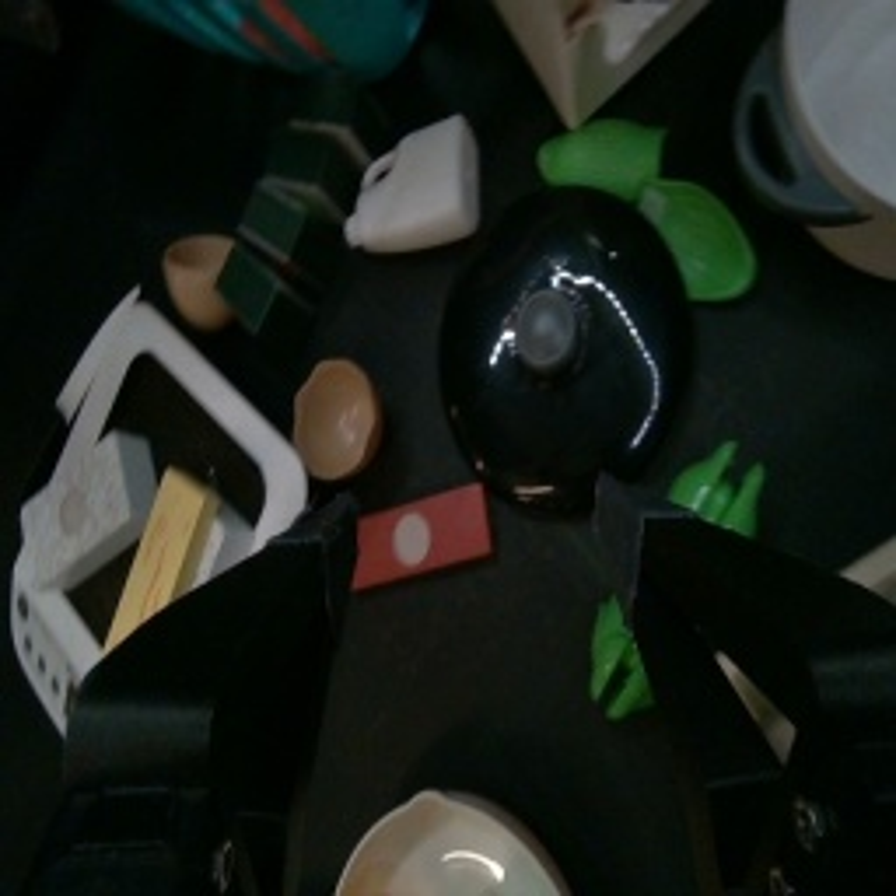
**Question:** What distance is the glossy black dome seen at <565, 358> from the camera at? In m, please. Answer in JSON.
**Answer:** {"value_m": 0.224}

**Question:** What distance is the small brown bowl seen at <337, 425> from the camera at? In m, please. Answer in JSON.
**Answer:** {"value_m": 0.276}

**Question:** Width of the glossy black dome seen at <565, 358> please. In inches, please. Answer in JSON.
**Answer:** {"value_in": 4.3}

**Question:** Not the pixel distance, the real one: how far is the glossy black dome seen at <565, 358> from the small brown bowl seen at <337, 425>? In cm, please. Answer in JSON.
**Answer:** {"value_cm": 11.7}

